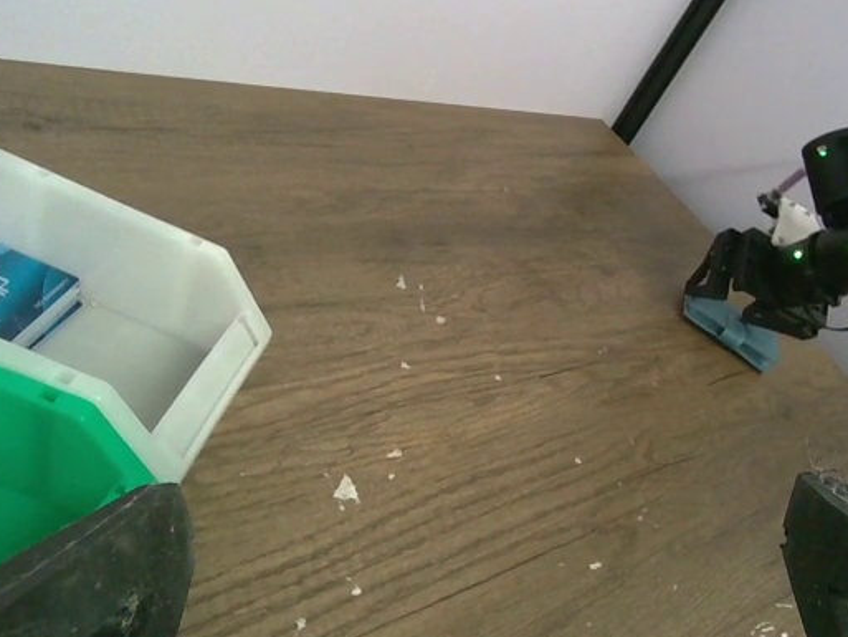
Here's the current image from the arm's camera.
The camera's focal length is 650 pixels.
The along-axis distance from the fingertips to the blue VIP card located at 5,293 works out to 248 millimeters.
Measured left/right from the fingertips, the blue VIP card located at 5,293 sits 267 millimeters to the left.
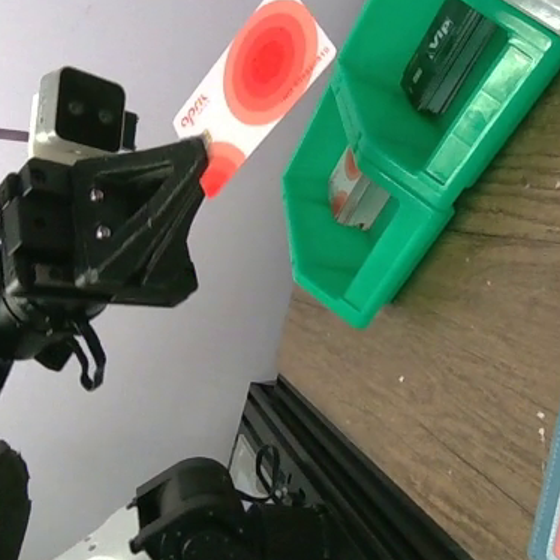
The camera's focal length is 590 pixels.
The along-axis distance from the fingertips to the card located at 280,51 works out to 184 millimeters.
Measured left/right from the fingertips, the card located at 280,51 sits 7 millimeters to the left.
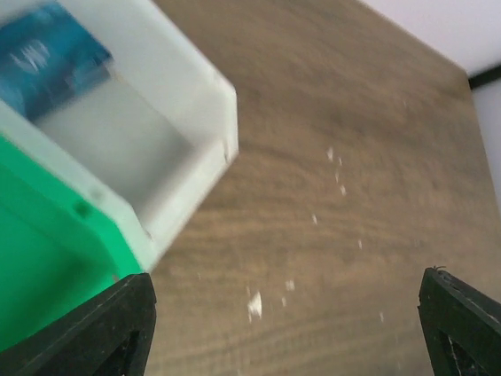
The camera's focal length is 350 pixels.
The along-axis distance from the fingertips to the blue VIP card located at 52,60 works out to 163 millimeters.
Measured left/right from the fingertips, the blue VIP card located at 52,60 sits 154 millimeters to the left.
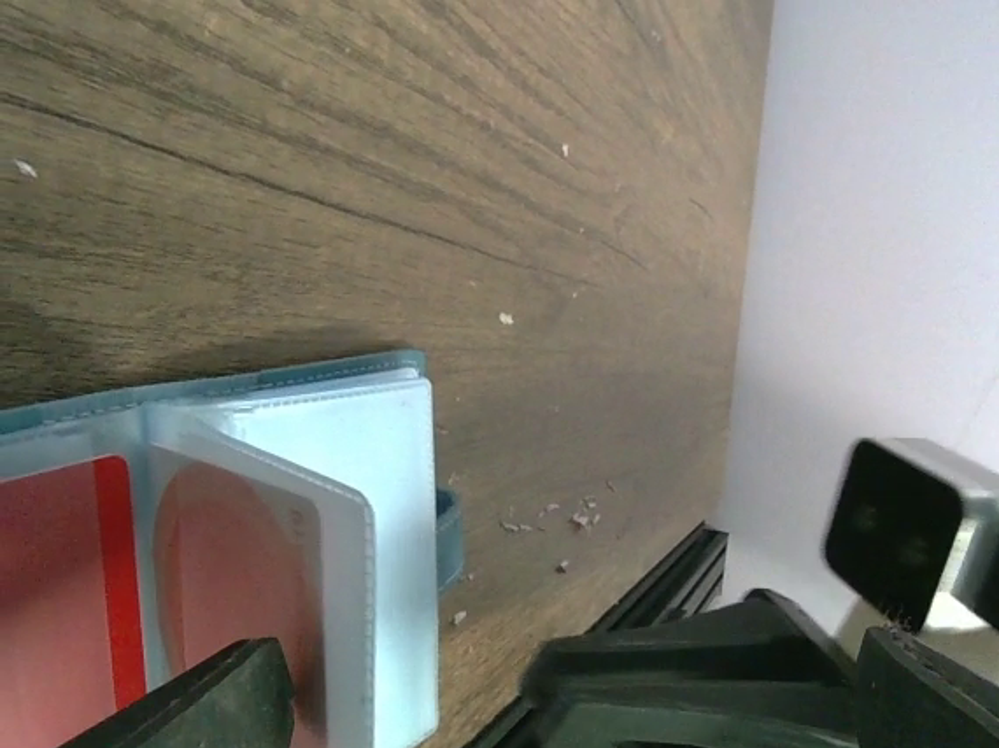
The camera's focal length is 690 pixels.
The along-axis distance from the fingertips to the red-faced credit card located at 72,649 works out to 9 millimeters.
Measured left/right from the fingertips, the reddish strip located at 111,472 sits 73 millimeters to the left.
